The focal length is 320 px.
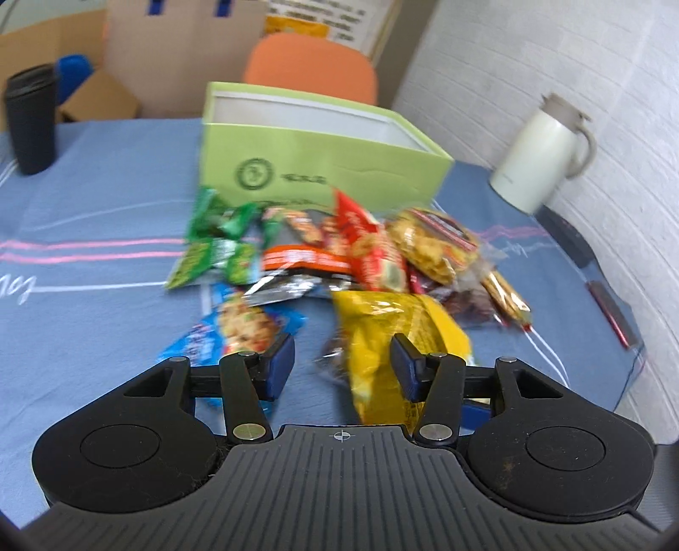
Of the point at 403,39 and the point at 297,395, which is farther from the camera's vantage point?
the point at 403,39

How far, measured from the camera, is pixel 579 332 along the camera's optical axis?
0.35 metres

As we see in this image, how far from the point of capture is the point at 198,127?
0.40 meters

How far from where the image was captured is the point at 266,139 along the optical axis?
259 millimetres

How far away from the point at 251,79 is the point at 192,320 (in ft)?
2.08

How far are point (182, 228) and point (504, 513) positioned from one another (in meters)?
0.29

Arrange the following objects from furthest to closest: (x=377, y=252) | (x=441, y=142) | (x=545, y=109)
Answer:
(x=441, y=142) → (x=545, y=109) → (x=377, y=252)

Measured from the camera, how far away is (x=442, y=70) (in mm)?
882

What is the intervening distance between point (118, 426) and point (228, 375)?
3.8 centimetres

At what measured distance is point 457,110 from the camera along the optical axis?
855mm

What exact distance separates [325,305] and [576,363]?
0.32m

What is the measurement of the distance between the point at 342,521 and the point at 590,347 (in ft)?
1.50

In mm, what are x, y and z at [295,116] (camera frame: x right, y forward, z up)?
(-70, 400, 208)

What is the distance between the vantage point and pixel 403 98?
42.72 inches

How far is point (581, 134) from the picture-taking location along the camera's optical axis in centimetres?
50.3

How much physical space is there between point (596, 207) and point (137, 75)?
1111 millimetres

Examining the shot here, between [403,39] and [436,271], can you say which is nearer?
[436,271]

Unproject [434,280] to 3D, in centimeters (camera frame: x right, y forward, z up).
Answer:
(7.9, 27.6, -1.2)

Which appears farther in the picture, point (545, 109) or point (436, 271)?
point (545, 109)

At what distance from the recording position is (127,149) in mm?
313

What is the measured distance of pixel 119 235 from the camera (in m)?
0.23

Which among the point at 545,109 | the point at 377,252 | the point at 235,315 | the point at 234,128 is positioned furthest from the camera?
the point at 545,109

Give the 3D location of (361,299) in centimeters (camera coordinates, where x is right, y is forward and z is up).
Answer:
(0.8, 16.6, -1.7)
